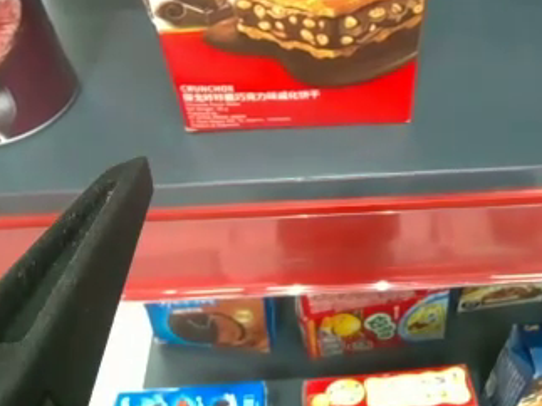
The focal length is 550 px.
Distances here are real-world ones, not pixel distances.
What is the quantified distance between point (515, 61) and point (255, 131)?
0.12m

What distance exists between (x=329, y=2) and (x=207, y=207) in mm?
87

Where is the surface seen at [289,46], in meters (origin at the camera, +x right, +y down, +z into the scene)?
(0.007, -0.058, 0.206)

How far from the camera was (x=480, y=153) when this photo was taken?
0.692ft

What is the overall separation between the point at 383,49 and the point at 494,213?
0.247 ft

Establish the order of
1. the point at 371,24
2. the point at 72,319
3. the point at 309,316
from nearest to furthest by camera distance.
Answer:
the point at 72,319 < the point at 371,24 < the point at 309,316

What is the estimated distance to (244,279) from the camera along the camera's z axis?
8.73 inches

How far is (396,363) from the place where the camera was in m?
0.54

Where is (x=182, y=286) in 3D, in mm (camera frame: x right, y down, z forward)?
(-35, 34, 224)

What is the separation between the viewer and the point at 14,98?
239 millimetres

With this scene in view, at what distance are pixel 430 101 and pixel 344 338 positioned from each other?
1.156 feet

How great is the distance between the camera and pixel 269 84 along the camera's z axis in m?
0.22

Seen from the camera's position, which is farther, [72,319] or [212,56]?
[212,56]

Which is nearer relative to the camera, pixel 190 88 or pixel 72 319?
pixel 72 319

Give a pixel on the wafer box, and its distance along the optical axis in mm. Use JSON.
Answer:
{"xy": [287, 5], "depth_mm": 194}

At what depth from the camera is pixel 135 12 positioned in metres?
0.30

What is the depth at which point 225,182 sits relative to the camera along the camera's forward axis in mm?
216

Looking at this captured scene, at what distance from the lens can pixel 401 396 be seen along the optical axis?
0.46 meters
